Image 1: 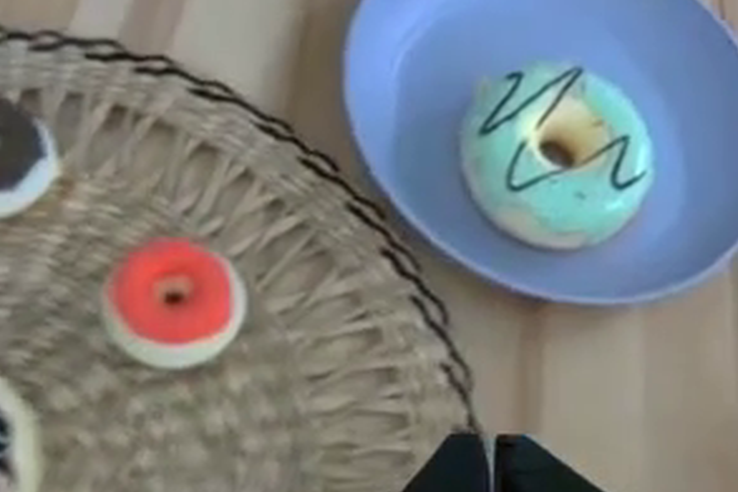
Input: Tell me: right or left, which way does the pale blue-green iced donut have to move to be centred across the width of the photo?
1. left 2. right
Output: 1.
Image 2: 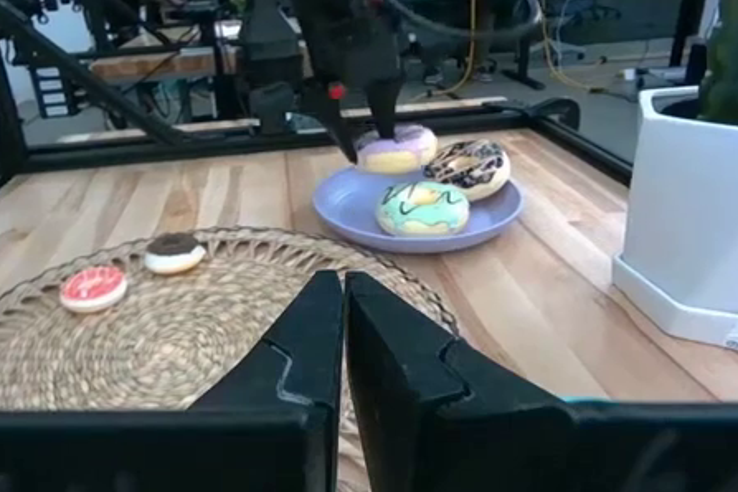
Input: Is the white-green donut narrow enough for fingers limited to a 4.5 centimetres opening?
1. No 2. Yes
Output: 1.
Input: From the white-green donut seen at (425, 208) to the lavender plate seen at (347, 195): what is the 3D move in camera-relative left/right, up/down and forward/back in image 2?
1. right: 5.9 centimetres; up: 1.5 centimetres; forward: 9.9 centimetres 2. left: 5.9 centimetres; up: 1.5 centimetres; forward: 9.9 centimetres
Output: 2.
